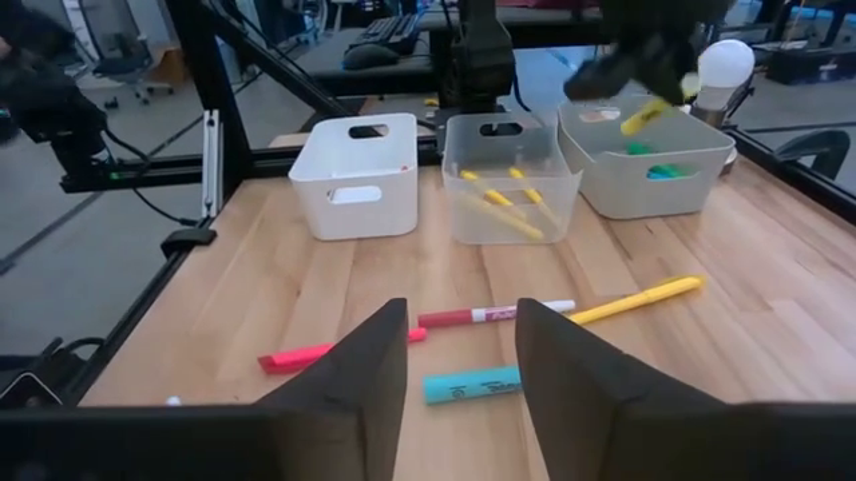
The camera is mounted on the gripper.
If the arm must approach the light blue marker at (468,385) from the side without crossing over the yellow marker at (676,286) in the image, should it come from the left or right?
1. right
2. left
2
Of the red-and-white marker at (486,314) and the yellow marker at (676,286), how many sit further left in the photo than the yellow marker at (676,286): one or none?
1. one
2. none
1
